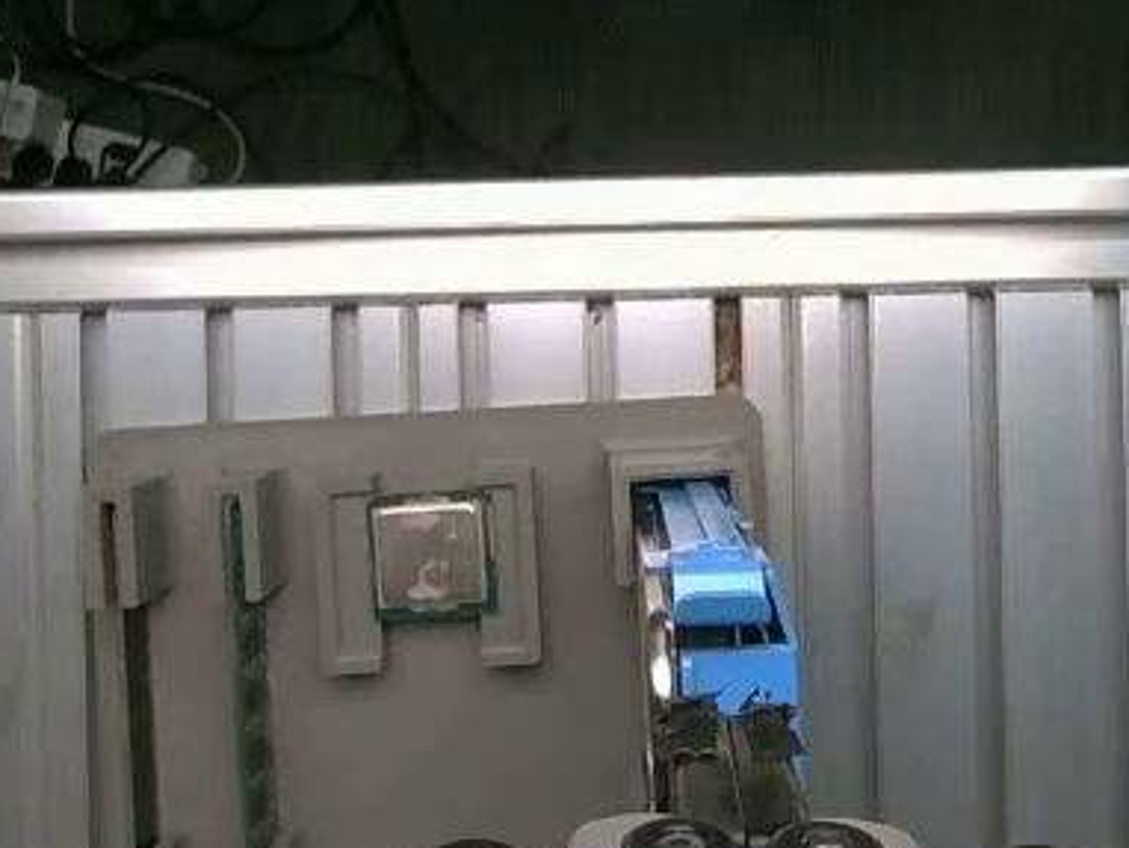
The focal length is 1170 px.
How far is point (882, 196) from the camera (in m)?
0.36
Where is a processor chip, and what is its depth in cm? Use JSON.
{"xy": [430, 554], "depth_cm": 34.1}
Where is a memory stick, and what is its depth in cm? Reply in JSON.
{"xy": [240, 663], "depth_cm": 33.0}
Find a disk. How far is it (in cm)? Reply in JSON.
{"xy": [710, 592], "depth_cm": 20.0}
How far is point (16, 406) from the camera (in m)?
0.36
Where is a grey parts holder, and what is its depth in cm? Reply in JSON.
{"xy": [536, 751], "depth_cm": 35.2}
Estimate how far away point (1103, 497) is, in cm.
36.4
